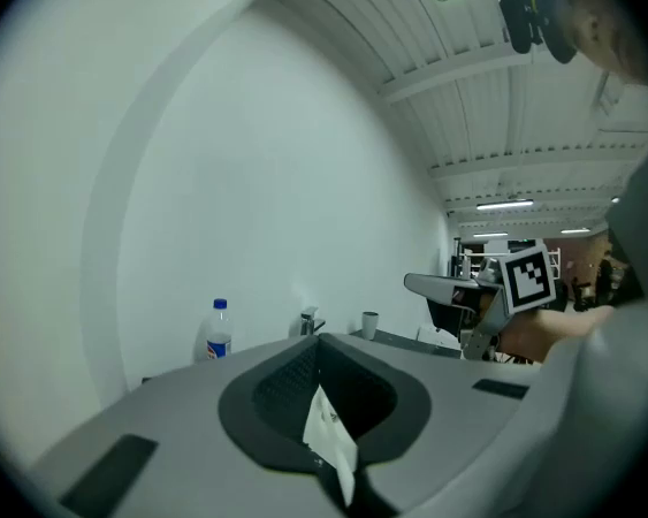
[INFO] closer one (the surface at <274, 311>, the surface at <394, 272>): The surface at <274, 311>
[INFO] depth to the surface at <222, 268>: 506 mm
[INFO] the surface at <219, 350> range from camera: 402 mm
